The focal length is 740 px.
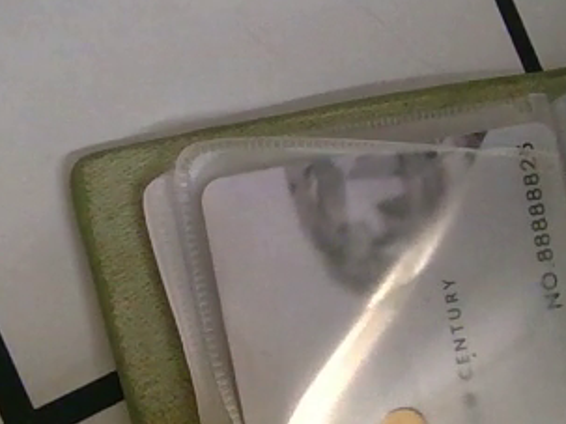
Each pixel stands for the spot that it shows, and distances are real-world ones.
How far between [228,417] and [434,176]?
4.7 centimetres

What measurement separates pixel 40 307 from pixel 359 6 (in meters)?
0.07

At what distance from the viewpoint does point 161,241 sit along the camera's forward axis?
96mm

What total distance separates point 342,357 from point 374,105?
0.04m

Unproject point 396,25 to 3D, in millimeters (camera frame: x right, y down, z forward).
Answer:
(18, -30, 121)

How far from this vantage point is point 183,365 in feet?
0.31

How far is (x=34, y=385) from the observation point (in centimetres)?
9.2

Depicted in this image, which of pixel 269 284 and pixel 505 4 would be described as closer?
pixel 269 284

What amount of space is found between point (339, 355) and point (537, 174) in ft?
0.15

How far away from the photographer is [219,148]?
0.343 feet

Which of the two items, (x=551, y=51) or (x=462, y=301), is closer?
(x=462, y=301)

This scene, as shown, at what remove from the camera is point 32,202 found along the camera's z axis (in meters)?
0.10

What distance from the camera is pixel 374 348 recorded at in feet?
0.33

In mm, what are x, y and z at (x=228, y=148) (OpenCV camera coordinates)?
(-8, -9, 105)

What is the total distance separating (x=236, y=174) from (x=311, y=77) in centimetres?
2.3

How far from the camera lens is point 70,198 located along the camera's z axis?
9.7cm

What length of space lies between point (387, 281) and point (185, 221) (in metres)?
0.03

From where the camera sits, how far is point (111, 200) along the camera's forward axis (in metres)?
0.10

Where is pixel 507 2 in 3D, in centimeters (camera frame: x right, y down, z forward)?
(3.9, -3.7, 13.1)

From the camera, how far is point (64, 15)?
0.10 meters

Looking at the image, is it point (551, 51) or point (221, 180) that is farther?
point (551, 51)
